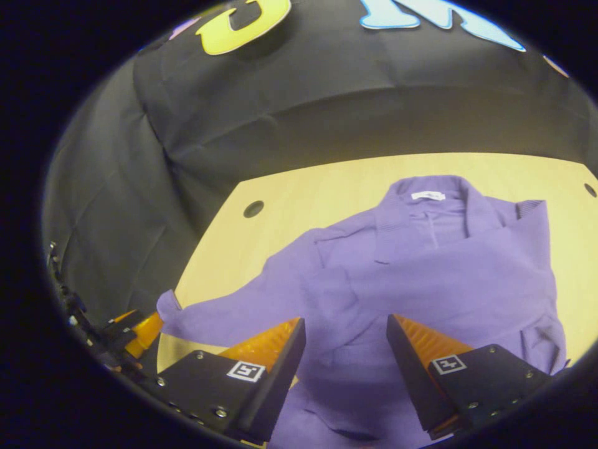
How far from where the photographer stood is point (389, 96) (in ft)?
0.97

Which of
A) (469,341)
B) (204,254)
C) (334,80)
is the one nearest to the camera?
(469,341)

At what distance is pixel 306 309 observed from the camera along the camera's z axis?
0.21 metres

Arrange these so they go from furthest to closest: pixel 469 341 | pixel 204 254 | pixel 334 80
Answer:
1. pixel 204 254
2. pixel 334 80
3. pixel 469 341

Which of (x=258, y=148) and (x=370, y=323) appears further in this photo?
(x=258, y=148)

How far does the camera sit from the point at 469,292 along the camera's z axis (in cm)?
14.2

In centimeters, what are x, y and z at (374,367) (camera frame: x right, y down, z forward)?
(6.5, 16.2, 13.9)

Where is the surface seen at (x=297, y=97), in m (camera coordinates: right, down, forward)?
(-0.022, -0.324, 0.369)

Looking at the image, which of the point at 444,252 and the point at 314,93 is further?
the point at 314,93

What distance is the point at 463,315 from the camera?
12.9cm

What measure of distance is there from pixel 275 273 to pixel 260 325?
0.279 feet

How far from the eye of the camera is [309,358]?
165 millimetres

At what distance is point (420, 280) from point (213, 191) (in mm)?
778

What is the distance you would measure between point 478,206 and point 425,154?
23.5 centimetres

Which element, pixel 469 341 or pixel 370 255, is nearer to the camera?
pixel 469 341

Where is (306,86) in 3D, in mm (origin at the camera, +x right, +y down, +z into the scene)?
(-5, -339, 338)

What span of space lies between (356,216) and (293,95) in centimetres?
34.5

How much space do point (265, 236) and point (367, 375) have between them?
0.31m

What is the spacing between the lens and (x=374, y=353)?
15.0 cm

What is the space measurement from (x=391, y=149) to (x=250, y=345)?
478mm

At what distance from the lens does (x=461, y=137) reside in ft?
0.96

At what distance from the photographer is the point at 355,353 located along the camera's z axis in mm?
157

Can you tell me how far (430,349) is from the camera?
69 mm
